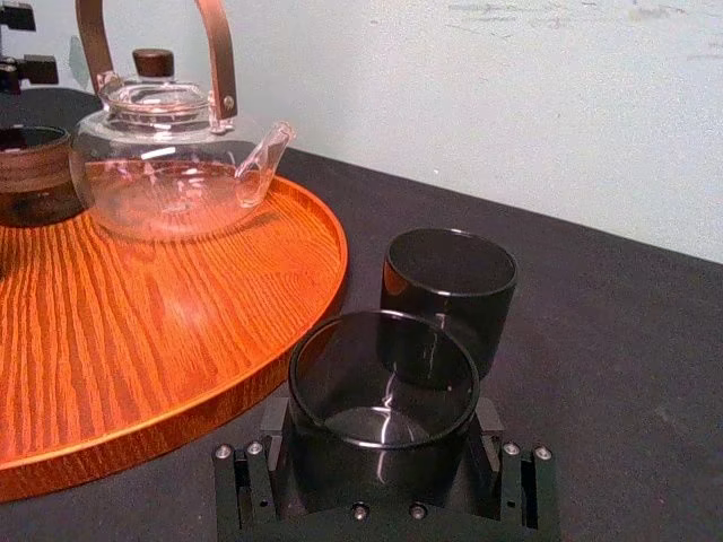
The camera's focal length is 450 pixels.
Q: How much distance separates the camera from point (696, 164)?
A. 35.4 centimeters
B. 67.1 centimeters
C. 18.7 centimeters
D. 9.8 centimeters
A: A
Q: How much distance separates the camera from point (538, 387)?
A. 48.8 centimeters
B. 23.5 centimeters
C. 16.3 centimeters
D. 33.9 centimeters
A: B
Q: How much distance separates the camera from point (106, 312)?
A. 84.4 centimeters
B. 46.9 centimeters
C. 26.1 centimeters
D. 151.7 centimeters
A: C
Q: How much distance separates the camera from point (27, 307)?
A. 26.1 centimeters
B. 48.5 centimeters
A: A
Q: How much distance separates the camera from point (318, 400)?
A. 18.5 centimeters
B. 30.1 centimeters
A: A
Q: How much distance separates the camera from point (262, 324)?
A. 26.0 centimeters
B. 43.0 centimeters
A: A
